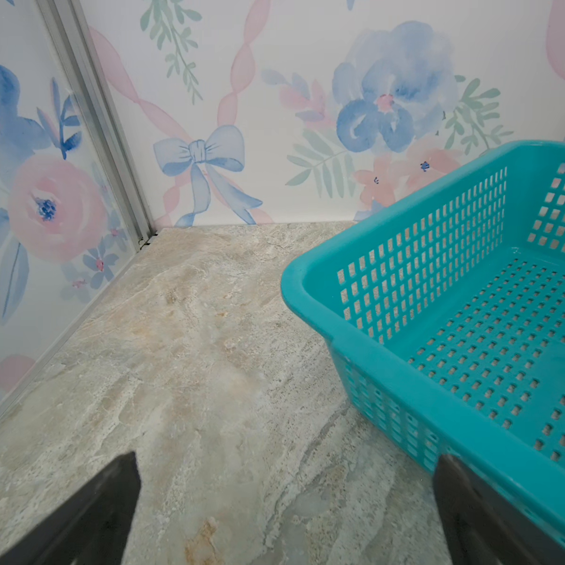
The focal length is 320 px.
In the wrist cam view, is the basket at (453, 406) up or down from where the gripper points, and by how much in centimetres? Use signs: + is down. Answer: -0.3
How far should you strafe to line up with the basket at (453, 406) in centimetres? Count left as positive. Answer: -5.8
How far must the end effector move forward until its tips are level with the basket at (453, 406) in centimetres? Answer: 1.9
